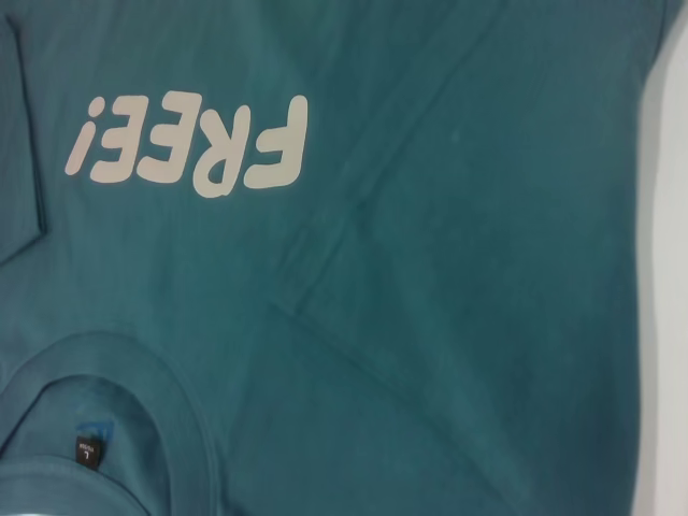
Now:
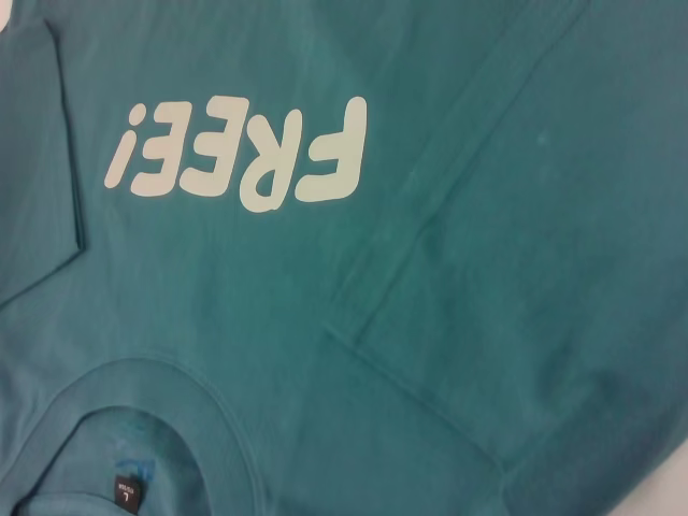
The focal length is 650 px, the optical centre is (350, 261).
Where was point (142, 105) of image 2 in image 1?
[101, 98]
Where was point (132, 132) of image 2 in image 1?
[92, 123]
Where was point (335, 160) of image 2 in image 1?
[280, 152]
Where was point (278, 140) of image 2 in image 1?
[229, 132]
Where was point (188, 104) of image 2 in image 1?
[145, 98]
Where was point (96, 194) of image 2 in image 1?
[57, 180]
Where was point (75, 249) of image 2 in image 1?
[37, 233]
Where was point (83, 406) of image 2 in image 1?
[45, 377]
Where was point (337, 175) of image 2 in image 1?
[281, 165]
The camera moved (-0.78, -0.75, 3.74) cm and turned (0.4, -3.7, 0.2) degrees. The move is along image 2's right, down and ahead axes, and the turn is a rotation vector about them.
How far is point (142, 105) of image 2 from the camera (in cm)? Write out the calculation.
Same point in image 1: (101, 98)
Lens distortion: small
With the camera's turn undone = (101, 98) rotated by (-0.4, 3.7, -0.2) degrees = (148, 107)
Disparity in x = 148 − 142 = 6 px, too small to triangulate
Estimated depth ≈ 38.5 cm
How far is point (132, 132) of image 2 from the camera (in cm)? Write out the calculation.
Same point in image 1: (92, 123)
Lens distortion: small
With the camera's turn undone = (92, 123) rotated by (-0.4, 3.7, -0.2) degrees = (139, 132)
Disparity in x = 139 − 132 = 7 px, too small to triangulate
Estimated depth ≈ 38.3 cm
